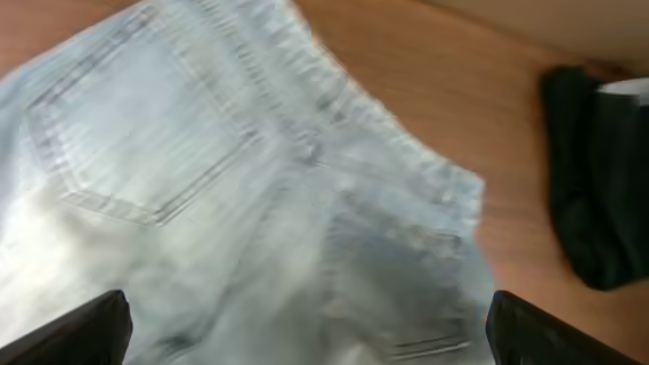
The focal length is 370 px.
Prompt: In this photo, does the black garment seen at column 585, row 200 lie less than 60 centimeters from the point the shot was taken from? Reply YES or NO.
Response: YES

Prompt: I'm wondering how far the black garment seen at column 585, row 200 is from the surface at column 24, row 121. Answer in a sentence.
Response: The vector from the surface at column 24, row 121 to the black garment seen at column 585, row 200 has a length of 55.7 centimeters.

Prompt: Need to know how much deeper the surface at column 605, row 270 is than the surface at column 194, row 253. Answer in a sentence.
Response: The front-to-back separation from the surface at column 194, row 253 back to the surface at column 605, row 270 is 16.5 centimeters.

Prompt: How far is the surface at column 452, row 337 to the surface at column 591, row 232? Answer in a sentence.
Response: The actual distance between the surface at column 452, row 337 and the surface at column 591, row 232 is close to 25.1 centimeters.

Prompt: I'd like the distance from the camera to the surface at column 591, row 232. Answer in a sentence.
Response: The photo places the surface at column 591, row 232 at a depth of 44.7 centimeters.

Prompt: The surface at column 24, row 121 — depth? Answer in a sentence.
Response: As far as I can tell, the surface at column 24, row 121 is 24.4 centimeters from the camera.

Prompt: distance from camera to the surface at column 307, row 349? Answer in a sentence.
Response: The depth of the surface at column 307, row 349 is 30.9 centimeters.

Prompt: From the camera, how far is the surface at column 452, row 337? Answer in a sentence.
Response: The camera sees the surface at column 452, row 337 at a depth of 32.7 centimeters.

